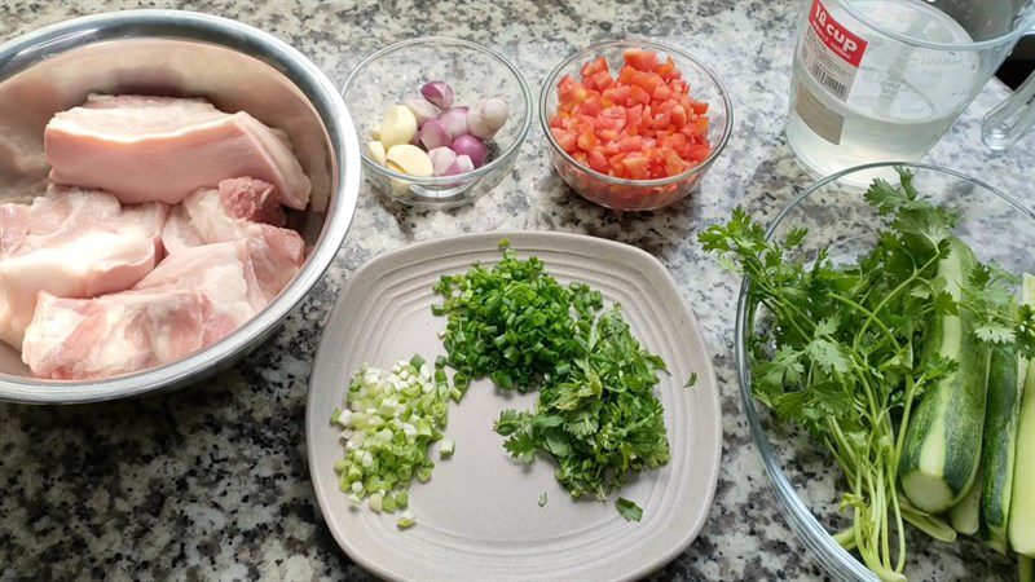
20 cm wide hole, the glass bowl of diced tomato @ [633, 123] pass or not
yes

5 cm wide hole, the glass bowl @ [622, 186] pass or not
no

10 cm wide hole, the raw pork belly piece @ [168, 149] pass or not
yes

Next, the distance between the raw pork belly piece @ [168, 149] and the glass bowl of diced tomato @ [633, 123]. In cm, please.
25.0 cm

How long is the raw pork belly piece @ [168, 149] (cm)?
12.9 cm

